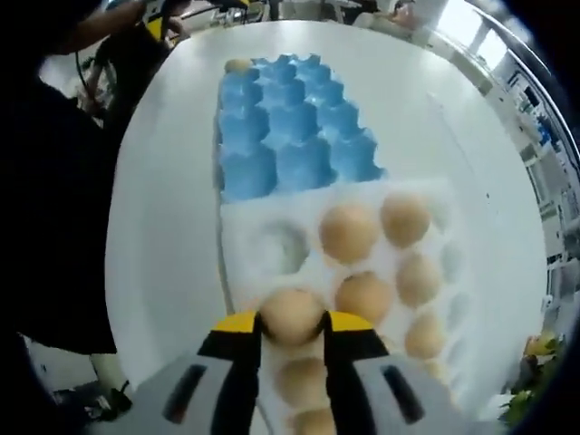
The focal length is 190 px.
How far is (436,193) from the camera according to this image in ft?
0.494

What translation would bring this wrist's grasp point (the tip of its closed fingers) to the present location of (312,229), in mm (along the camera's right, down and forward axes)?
(3, -51, 7)

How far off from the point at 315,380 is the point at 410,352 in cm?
8.1

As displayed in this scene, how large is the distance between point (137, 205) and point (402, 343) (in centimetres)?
30.0

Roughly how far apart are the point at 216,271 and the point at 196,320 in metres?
0.052

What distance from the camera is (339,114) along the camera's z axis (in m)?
0.176

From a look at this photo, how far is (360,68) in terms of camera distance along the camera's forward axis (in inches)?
9.84

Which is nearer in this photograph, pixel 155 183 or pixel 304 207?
pixel 304 207

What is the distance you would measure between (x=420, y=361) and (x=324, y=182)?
176mm

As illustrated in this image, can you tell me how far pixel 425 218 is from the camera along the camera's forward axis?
0.380 feet

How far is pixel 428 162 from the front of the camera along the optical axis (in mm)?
195

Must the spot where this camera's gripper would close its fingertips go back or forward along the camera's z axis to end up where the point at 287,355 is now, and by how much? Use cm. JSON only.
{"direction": "back", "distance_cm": 1.8}

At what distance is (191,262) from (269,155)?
118mm

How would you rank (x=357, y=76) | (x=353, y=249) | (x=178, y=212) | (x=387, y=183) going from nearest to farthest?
1. (x=353, y=249)
2. (x=387, y=183)
3. (x=178, y=212)
4. (x=357, y=76)

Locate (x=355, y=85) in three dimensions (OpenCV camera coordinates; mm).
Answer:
(99, -216, 229)

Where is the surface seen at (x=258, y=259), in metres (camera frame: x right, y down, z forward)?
(-0.023, 0.025, 0.129)

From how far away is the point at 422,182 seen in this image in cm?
15.2

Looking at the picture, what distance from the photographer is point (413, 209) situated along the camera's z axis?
0.122 m

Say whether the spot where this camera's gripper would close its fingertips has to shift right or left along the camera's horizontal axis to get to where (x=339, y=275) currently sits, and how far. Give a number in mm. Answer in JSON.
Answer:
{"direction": "right", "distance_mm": 21}

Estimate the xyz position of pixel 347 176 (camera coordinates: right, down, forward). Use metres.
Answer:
(0.045, -0.038, 0.148)

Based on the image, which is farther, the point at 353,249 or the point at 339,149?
the point at 339,149

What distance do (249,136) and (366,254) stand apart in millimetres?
146

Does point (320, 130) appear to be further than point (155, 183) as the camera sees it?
No

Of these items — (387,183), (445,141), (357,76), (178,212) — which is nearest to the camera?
(387,183)

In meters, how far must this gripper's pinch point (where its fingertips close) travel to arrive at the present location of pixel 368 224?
0.070

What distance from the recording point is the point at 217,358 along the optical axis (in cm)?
5.5

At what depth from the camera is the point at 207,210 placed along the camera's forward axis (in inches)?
6.66
